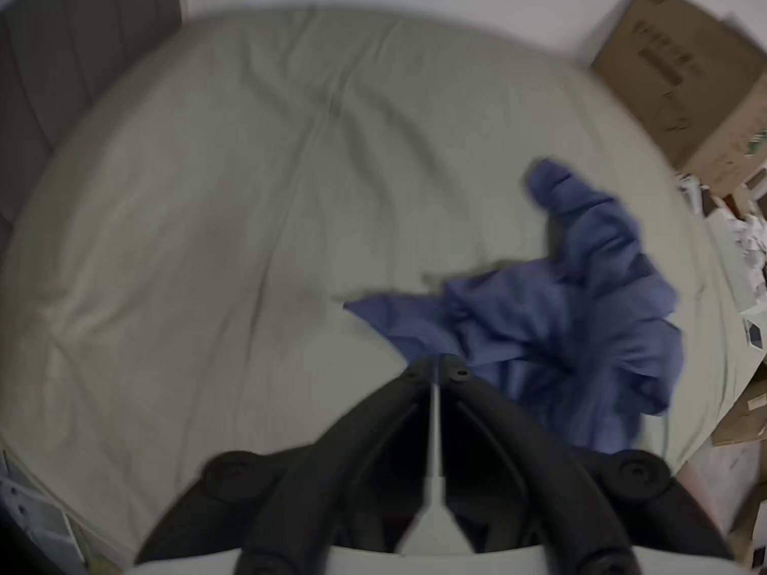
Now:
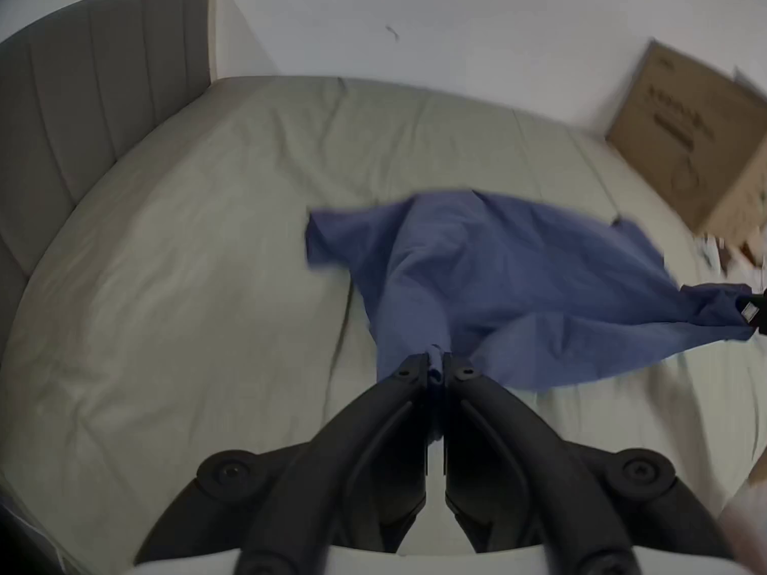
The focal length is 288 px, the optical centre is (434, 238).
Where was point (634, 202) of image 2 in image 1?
[612, 127]
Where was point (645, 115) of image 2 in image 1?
[633, 48]
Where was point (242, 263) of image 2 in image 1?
[199, 170]
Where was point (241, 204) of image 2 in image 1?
[202, 119]
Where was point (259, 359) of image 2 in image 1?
[209, 253]
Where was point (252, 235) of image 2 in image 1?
[211, 144]
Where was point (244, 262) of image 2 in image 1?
[201, 168]
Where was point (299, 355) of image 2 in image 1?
[245, 247]
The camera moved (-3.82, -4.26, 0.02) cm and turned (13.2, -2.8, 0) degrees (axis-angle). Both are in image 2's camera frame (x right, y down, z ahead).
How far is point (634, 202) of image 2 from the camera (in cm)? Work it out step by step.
Match in image 1: (612, 127)
Lens distortion: too large to triangulate
Depth by eye ≈ 62.4 cm
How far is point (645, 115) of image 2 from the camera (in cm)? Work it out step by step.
Match in image 1: (633, 48)
Lens distortion: too large to triangulate
Depth by eye ≈ 82.5 cm
